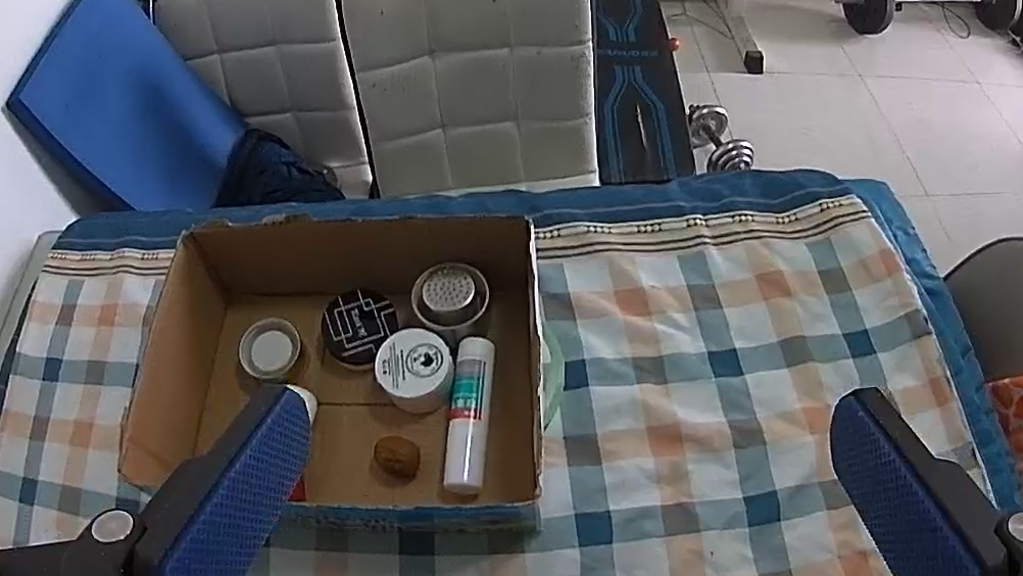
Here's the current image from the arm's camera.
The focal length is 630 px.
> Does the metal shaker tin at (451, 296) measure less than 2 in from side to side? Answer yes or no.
no
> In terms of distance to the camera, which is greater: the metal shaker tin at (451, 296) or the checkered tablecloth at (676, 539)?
The metal shaker tin is more distant.
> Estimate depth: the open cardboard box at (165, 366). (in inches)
17.6 in, roughly.
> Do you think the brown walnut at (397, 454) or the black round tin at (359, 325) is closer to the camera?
The brown walnut is the nearer one.
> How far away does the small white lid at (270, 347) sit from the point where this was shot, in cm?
The small white lid at (270, 347) sits about 51.9 cm away.
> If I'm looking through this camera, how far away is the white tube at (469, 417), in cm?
48.2 cm or so.
